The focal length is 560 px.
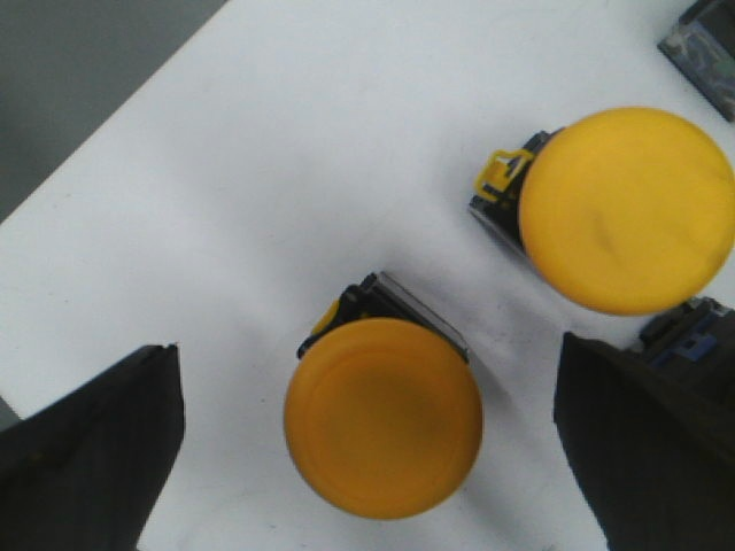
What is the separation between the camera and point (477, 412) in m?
0.11

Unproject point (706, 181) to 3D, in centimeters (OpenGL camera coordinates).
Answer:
(6.0, 1.2, -10.0)

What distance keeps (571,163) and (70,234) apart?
6.23 inches

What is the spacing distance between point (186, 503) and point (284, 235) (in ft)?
0.31

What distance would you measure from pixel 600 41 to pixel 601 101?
0.059 feet

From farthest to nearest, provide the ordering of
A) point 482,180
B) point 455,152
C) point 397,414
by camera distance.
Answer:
point 455,152 > point 482,180 > point 397,414

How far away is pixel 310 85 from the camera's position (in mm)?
178

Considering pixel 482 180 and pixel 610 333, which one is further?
pixel 610 333

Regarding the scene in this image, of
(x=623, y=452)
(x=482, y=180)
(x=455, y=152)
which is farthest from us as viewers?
(x=455, y=152)

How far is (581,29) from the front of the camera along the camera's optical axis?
0.17 meters

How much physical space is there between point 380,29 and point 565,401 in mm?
124

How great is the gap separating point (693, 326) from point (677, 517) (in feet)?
0.32

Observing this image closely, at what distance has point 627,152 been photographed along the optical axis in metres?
0.10

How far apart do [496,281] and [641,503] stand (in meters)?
0.10

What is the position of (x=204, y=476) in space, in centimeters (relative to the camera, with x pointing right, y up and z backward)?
(-5.4, -7.5, -18.7)

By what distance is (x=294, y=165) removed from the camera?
18.0 cm

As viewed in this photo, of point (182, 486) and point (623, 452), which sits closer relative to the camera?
point (623, 452)

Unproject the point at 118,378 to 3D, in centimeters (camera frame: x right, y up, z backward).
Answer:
(-3.7, -1.9, -8.4)

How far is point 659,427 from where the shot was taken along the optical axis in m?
0.08

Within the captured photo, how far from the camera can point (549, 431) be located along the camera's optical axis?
0.18 m

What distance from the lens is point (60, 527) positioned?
0.07 m

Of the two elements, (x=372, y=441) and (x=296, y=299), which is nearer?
(x=372, y=441)

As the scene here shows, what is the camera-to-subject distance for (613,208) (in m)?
0.10
